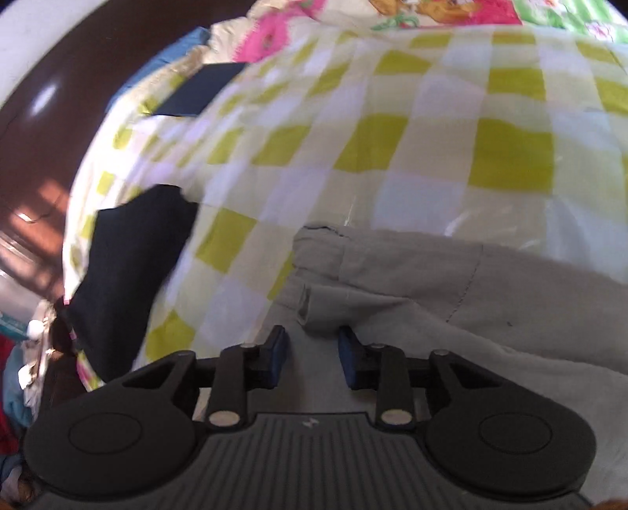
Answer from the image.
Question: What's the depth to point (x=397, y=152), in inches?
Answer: 7.4 inches, roughly.

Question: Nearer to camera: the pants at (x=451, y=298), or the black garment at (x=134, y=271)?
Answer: Should be the pants.

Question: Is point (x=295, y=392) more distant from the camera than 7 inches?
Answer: No

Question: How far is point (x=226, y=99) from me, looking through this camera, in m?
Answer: About 0.466 meters.

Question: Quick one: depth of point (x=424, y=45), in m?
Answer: I'd say 0.258 meters.

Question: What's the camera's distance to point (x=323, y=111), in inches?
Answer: 10.4 inches.

